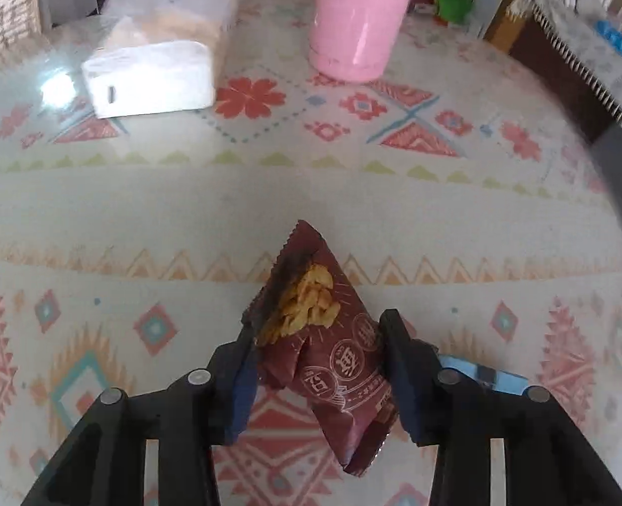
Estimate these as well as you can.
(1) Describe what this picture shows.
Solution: A black two-fingered gripper is holding a small dark red snack packet above a table covered with a colourful patterned cloth, with a pink container and a white package further back.
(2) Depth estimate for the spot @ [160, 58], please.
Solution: I'd estimate 6 inches.
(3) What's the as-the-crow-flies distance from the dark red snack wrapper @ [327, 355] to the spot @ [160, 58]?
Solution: About 7 inches, straight-line.
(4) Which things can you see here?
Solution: I can see a snack packet, black gripper fingers, a patterned tablecloth, a pink container, a white package and a light blue item.
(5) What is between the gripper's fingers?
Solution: A dark red snack packet
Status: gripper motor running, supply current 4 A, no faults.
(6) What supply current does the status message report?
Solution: The reported supply current is 4 A.
